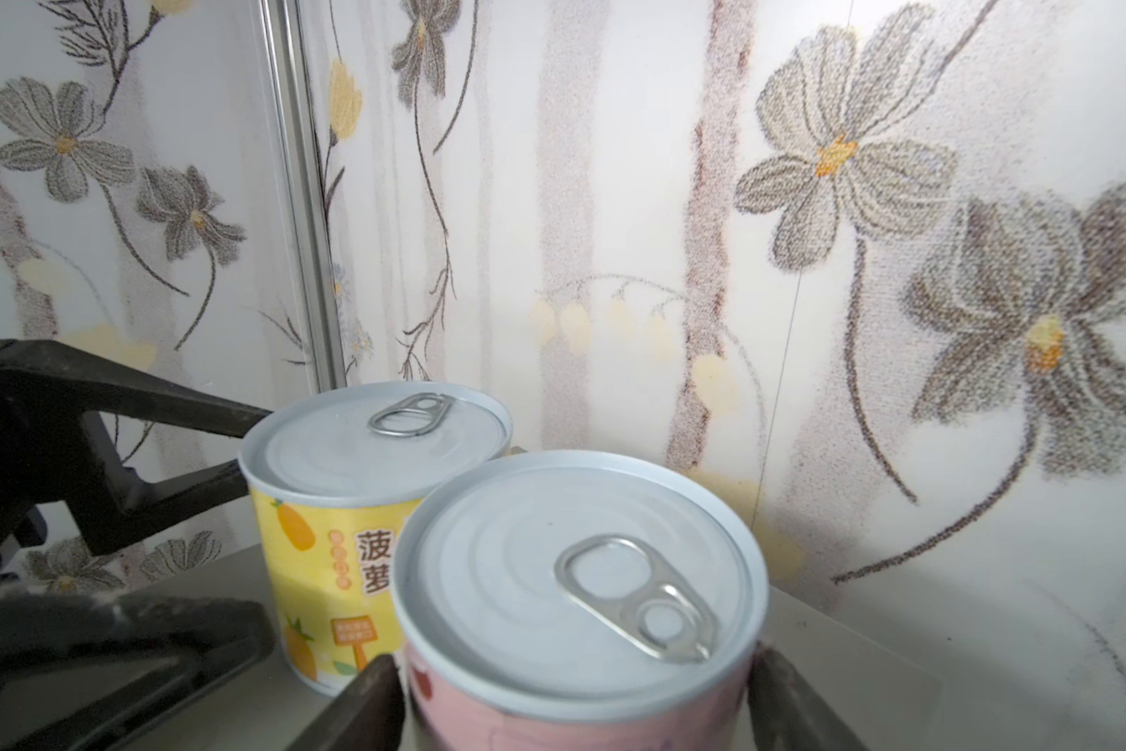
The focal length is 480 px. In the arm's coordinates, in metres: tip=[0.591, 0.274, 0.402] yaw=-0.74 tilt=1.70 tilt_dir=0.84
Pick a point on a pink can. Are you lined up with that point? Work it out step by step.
Pink can: at (577, 588)
Where the gripper would land if lowered straight down: (569, 681)
Offset right in the image ≈ 0.000 m
Offset up in the image ≈ 0.003 m
Image right, in the arm's axes = (cos(yaw), sin(yaw)) = (cos(-0.74), sin(-0.74)) = (0.738, -0.674)
Image up, in the arm's axes = (-sin(yaw), cos(yaw)) = (0.674, 0.738)
Move = offset right × image right + offset up × image up = 0.000 × (0.738, -0.674) + 0.003 × (0.674, 0.738) = (0.002, 0.002) m
Goal = tip + move = (0.591, 0.274) + (0.002, 0.002) = (0.593, 0.276) m
Distance to move = √(0.002² + 0.002²) = 0.003 m
Lined up (within 0.02 m)? 0.003 < 0.02, so yes
